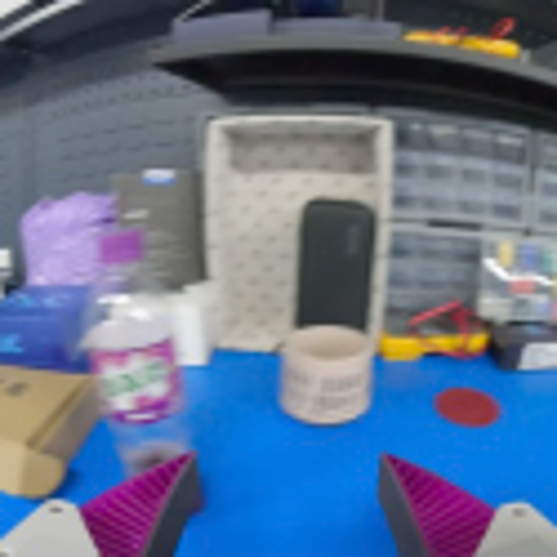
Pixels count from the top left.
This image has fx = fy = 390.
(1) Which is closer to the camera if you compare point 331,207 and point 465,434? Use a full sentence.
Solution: Comparing point 331,207 and point 465,434, the smaller distance from the camera belongs to point 465,434.
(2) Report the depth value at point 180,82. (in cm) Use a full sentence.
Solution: The photo places point 180,82 at a depth of 79.6 centimeters.
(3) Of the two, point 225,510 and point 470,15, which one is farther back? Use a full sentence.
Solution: Of point 225,510 and point 470,15, the one sitting further away is point 470,15.
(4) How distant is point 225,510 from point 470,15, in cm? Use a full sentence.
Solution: A straight line from point 470,15 to point 225,510 would be 100.2 centimeters long.
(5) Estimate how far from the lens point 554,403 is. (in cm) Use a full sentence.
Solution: Measured from the camera, point 554,403 is 43.0 centimeters away.
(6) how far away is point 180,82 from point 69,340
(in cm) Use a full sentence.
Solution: A string stretched from point 69,340 to point 180,82 would measure 62.2 centimeters.
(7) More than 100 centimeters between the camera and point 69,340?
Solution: no
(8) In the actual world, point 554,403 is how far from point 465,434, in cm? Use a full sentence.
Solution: A string stretched from point 554,403 to point 465,434 would measure 17.6 centimeters.
